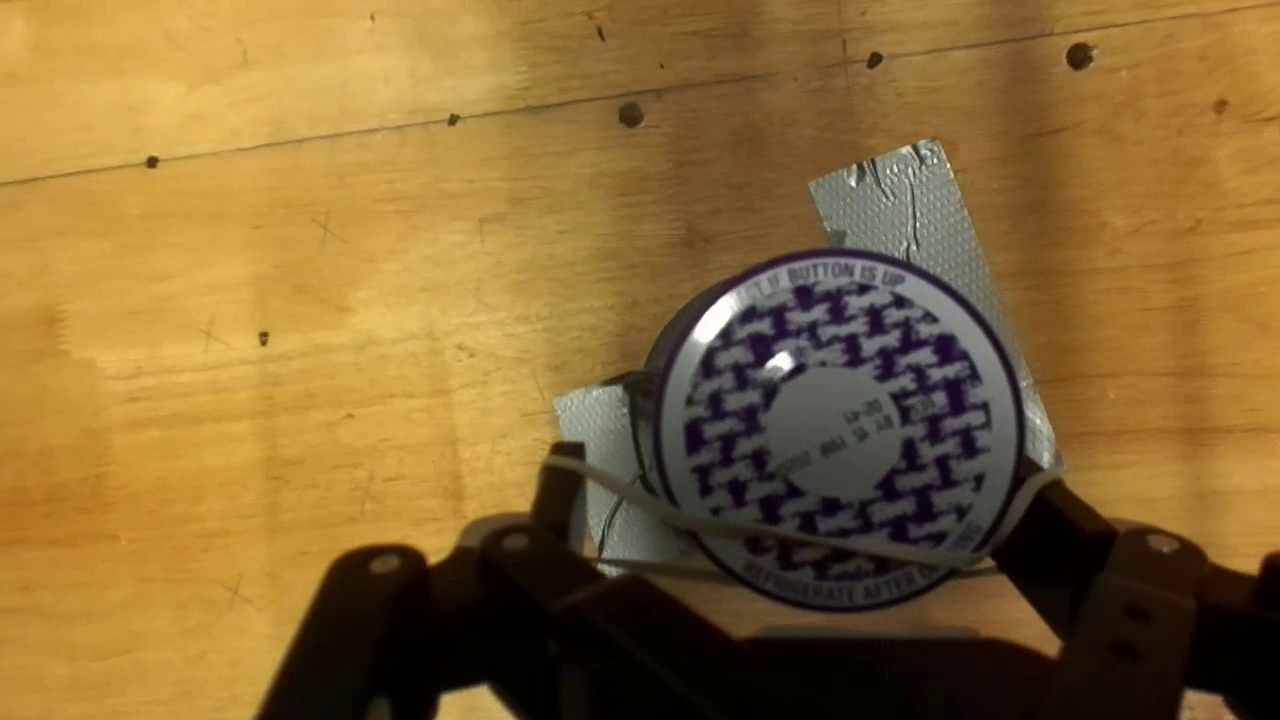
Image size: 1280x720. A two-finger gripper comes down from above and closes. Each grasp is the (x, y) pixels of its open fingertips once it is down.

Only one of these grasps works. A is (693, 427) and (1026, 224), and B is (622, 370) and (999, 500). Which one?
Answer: B

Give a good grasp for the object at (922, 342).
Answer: [[731, 605], [889, 235]]

